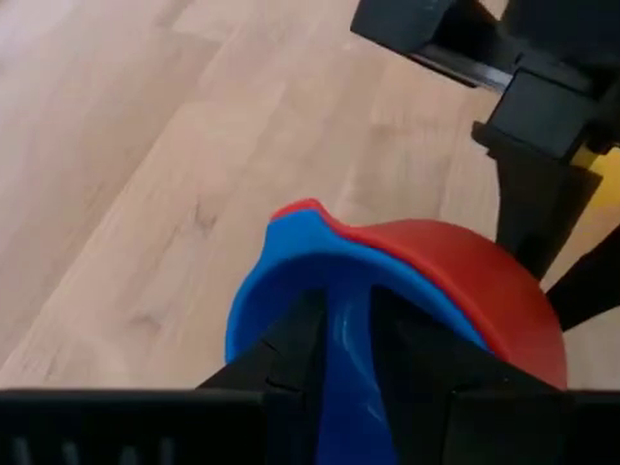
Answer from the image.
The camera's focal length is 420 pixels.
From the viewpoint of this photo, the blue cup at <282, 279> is 10.8 centimetres away.
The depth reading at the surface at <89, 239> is 17.7 centimetres.
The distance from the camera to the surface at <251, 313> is 11.1 centimetres.
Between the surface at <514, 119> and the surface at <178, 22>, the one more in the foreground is the surface at <514, 119>.
